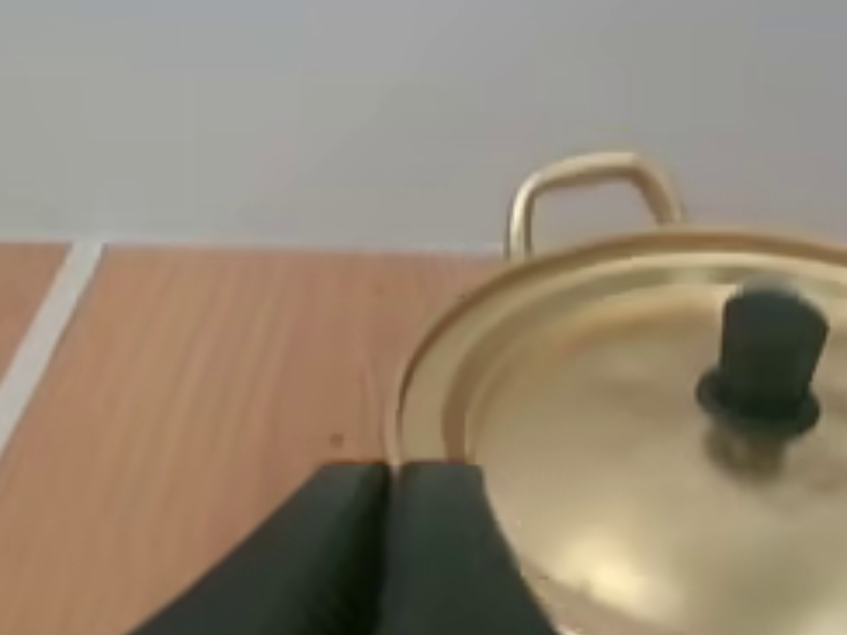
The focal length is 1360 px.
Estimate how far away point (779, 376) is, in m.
0.29
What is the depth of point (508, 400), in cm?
31.5
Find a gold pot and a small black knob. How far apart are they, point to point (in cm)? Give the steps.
Gold pot: pixel (824, 501), depth ≈ 27.6 cm
Small black knob: pixel (755, 386), depth ≈ 29.0 cm
Gap in the image plane ≈ 2.5 cm
Depth gap = 29.0 - 27.6 = 1.4 cm
Total distance = √(gap in the image plane² + depth gap²) = √(2.5² + 1.4²) = 2.9 cm
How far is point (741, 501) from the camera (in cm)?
27.5
